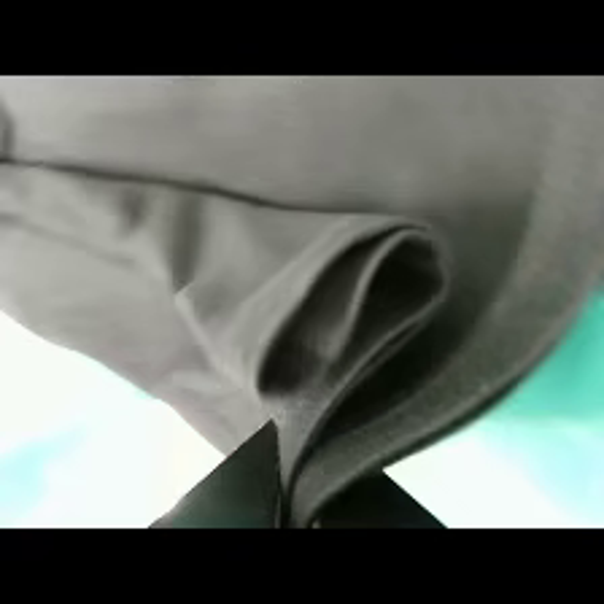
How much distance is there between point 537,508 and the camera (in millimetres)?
196

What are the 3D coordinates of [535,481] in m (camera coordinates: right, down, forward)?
(0.085, 0.045, 0.193)

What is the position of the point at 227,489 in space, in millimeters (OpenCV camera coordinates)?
(-7, 29, 119)

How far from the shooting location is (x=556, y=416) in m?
0.183

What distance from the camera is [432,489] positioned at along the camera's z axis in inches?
8.28

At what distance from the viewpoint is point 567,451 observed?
186 mm

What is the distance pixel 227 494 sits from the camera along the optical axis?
4.57 inches

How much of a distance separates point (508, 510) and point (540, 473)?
0.018m

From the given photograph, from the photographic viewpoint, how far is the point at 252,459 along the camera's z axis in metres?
0.134

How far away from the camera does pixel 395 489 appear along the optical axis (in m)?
0.121

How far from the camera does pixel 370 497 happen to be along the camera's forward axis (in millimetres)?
118

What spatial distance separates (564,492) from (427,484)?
4.2 centimetres

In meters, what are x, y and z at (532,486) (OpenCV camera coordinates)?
(0.085, 0.047, 0.194)

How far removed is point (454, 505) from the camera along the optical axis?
0.211 m
